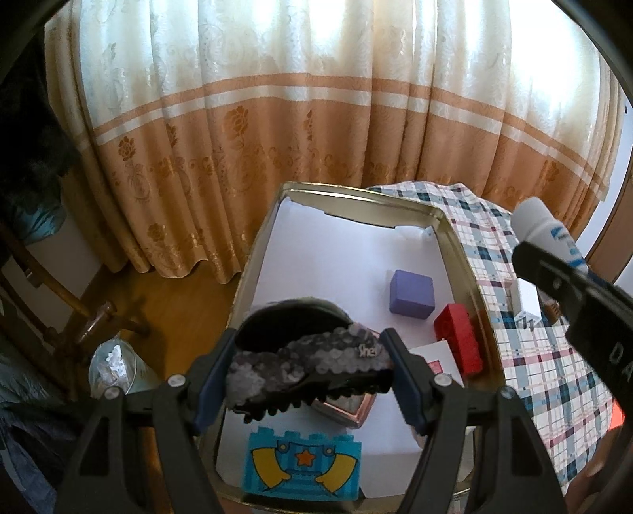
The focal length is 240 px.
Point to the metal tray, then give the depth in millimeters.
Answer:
(459, 254), 210 millimeters

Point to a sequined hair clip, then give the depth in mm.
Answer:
[304,362], 87 mm

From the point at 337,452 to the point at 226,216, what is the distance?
0.733 m

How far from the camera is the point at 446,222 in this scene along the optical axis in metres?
0.241

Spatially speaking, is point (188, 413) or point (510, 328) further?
point (510, 328)

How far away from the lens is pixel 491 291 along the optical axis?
0.233m

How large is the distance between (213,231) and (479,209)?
749 mm

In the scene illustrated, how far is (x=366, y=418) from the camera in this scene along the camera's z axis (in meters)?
0.144

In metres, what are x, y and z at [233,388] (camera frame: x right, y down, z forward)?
(-0.029, 0.046, 0.082)

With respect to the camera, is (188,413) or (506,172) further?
(506,172)

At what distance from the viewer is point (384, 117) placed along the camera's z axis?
439 millimetres

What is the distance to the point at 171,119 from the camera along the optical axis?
0.460m

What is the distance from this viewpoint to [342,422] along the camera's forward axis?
0.137 metres

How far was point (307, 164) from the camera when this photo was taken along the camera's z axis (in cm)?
53.3

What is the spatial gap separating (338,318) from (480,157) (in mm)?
578

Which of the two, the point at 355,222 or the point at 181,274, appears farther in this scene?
the point at 181,274

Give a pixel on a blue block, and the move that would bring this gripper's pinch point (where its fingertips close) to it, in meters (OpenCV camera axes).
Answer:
[302, 466], offset (-0.004, 0.069, -0.033)

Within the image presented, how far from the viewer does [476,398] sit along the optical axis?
62 mm

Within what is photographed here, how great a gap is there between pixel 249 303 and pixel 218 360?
0.109 m

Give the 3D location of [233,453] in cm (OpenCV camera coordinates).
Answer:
(-5.0, 12.0, 11.9)
